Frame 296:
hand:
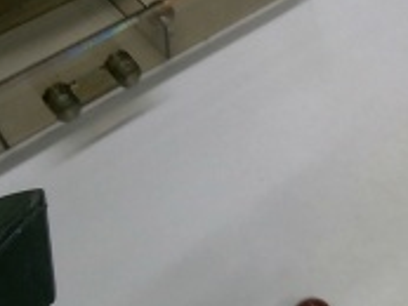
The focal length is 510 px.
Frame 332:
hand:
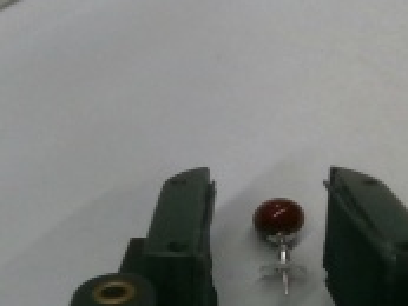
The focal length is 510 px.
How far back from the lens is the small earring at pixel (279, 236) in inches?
4.4 in
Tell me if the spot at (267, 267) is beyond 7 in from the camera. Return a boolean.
false
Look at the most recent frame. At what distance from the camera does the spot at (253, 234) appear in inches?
4.7 in
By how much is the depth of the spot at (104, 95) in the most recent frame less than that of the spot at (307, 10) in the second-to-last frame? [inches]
3.8 in
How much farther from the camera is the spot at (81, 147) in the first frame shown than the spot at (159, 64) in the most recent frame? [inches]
2.0 in
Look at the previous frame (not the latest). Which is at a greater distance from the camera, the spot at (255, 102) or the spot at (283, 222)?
the spot at (255, 102)
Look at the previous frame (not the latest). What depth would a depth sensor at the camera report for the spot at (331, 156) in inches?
7.5 in
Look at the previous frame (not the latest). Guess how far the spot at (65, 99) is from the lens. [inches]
6.9 in
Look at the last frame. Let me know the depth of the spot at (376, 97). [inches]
5.4 in
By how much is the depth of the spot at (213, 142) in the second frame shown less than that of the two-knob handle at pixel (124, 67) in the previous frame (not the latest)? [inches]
2.1 in
